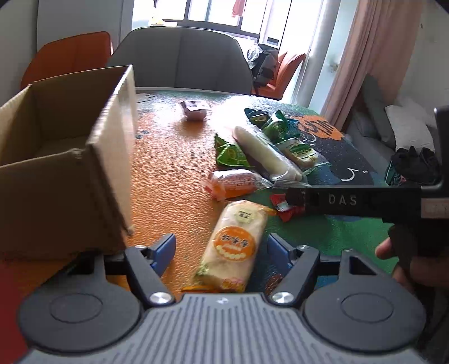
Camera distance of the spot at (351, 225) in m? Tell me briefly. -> Somewhere near 0.212m.
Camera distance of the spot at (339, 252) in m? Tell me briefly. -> Somewhere near 0.181m.
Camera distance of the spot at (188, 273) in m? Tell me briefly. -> Somewhere near 0.146m.
